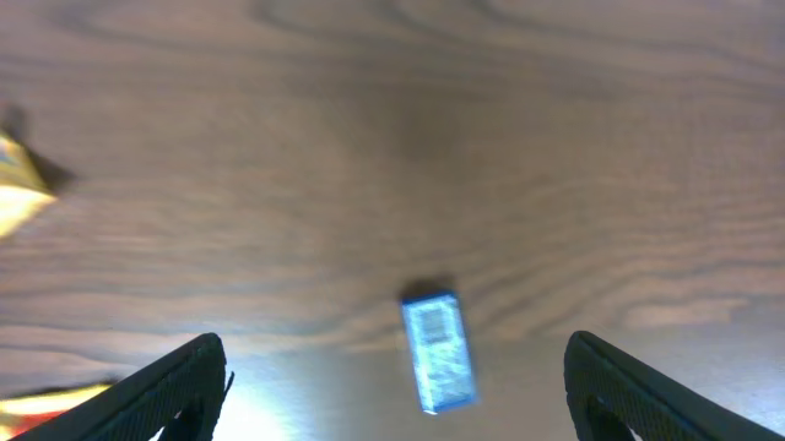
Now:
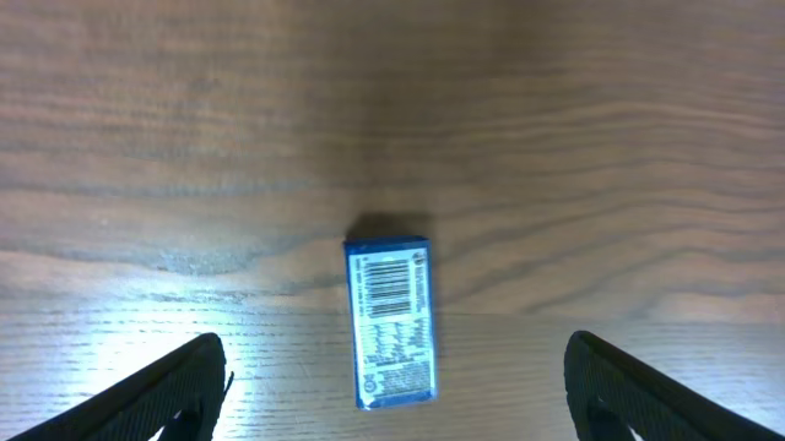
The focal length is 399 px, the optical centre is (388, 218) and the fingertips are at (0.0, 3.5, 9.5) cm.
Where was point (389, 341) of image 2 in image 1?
[440, 362]
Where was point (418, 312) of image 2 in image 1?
[457, 341]
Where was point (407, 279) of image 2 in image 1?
[446, 319]
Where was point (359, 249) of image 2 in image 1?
[410, 303]
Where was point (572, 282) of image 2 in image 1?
[561, 307]
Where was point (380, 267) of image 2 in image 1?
[426, 313]
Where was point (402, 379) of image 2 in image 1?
[454, 389]
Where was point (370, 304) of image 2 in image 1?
[423, 337]
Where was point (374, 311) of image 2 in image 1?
[427, 342]
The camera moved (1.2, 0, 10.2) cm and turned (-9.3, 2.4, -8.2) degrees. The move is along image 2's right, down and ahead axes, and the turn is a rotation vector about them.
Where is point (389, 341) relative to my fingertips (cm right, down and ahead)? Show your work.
Match in image 1: (440, 362)
Lens distortion: small
Without the rotation = (440, 362) rotated by (9.3, -2.4, 8.2) degrees = (406, 296)
Shift in y = 296 − 341 = -45 px
Pixels from centre = 296 − 218 = 78 px
Depth = (focal length × move down − pixels from centre × move ahead) / shift = (399 × 0 − 78 × 10.2) / (-45) = (0 − 795.6) / (-45) = -795.6 / (-45) = 17.7 cm
Right of the camera = (x − centre x) × depth / focal length = (389 − 388) × 17.7 / 399 = 0.0 cm
Down from the camera = (y − centre y) × depth / focal length = (341 − 218) × 17.7 / 399 = 5.5 cm
From the fingertips = (right, down, depth) − fingertips = (0.0, 5.5, 17.7) − (0.0, 3.5, 9.5) = (0.0, 2.0, 8.2) cm
Would closing now pinch that exact spot? no
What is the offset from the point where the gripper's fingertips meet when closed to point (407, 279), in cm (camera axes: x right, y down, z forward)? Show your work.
Match in image 1: (446, 319)
Lens distortion: small, but there's too little parallax to triangulate reliably
Depth ≈ 17.8 cm
Right of the camera = (x − centre x) × depth / focal length = (407 − 388) × 17.8 / 399 = 0.8 cm
Down from the camera = (y − centre y) × depth / focal length = (279 − 218) × 17.8 / 399 = 2.7 cm
From the fingertips = (right, down, depth) − fingertips = (0.8, 2.7, 17.8) − (0.0, 3.5, 9.5) = (0.8, -0.8, 8.3) cm
Would closing now pinch that exact spot? no
